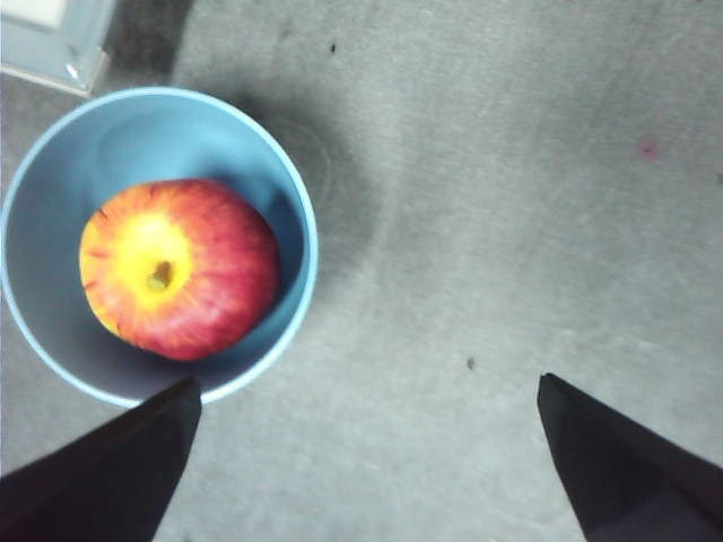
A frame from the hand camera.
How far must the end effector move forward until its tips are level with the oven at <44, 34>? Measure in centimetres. Approx. 14.7 centimetres.
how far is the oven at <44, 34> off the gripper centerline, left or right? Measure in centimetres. 14.7 centimetres left.
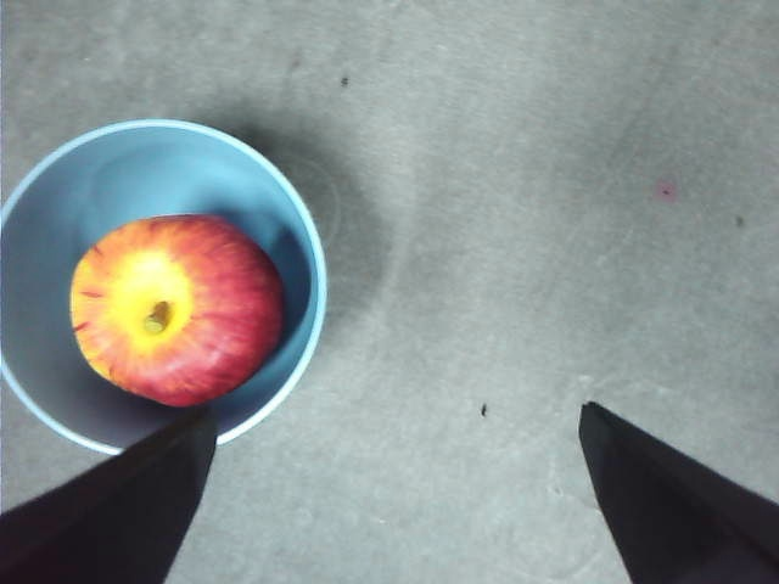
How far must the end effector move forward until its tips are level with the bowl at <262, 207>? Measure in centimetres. Approx. 13.0 centimetres.
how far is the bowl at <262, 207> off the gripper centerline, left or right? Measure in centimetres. 6.0 centimetres left.
